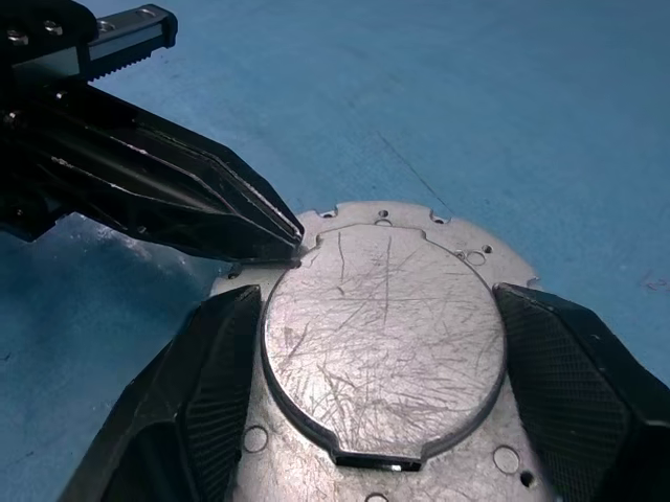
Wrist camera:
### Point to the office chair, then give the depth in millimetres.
Office chair not visible.

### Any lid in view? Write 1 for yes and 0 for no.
1

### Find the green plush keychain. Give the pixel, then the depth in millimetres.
Not found.

